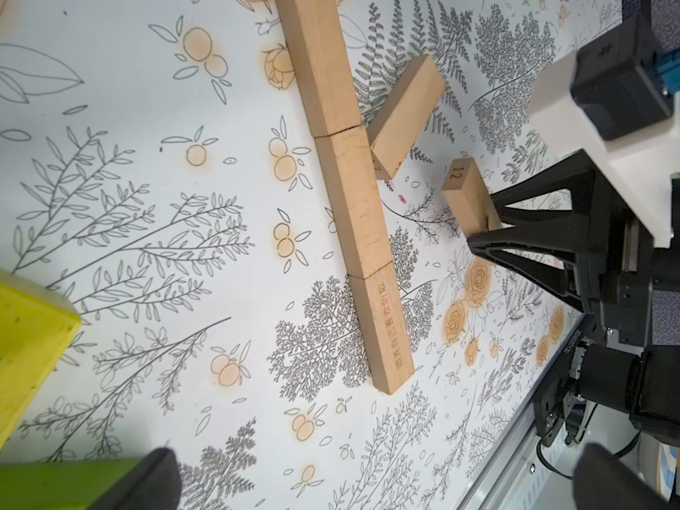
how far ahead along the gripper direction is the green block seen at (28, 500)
Estimated 0.014 metres.
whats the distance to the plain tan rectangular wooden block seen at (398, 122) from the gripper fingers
approx 0.178 metres
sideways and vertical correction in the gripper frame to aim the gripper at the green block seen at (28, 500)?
The in-plane displacement from the gripper axis to the green block seen at (28, 500) amounts to 0.104 metres to the left and 0.035 metres down.
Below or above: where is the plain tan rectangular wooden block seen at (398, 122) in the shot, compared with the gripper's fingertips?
The plain tan rectangular wooden block seen at (398, 122) appears above the gripper's fingertips in the shot.
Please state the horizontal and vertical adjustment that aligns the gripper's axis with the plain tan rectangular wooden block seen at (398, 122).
Shift 0.017 metres to the right and 0.036 metres up.
